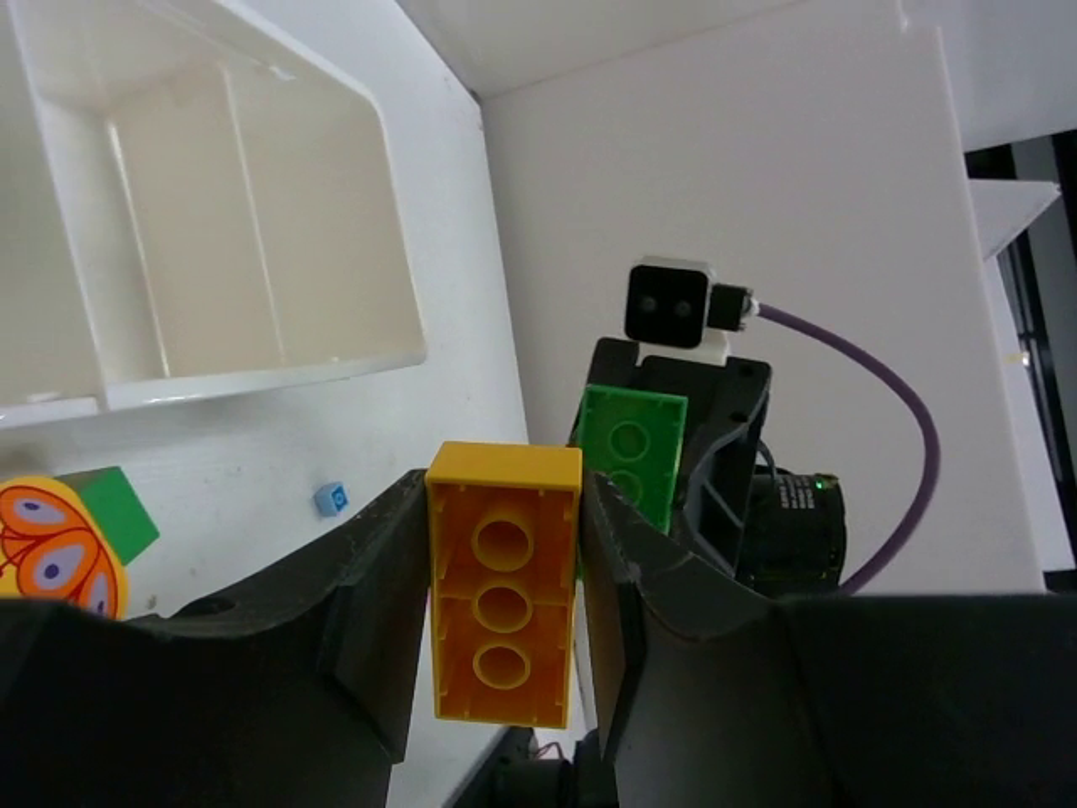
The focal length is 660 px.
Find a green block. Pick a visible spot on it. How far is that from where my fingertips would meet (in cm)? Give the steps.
Where the fingertips would meet: at (516, 485), depth ~ 14.9 cm
Green block: at (103, 489), depth ~ 22.7 cm
Ahead = object depth - fingertip depth = 22.7 - 14.9 = 7.8 cm
Right of the fingertips ~ -14.7 cm
Down from the fingertips ~ 1.0 cm
Distance = sqrt(ahead**2 + right**2 + down**2) = sqrt(7.8**2 + (-14.7)**2 + 1.0**2) = 16.7 cm
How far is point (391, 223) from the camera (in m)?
0.343
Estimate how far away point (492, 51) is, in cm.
78.2
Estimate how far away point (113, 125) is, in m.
0.281
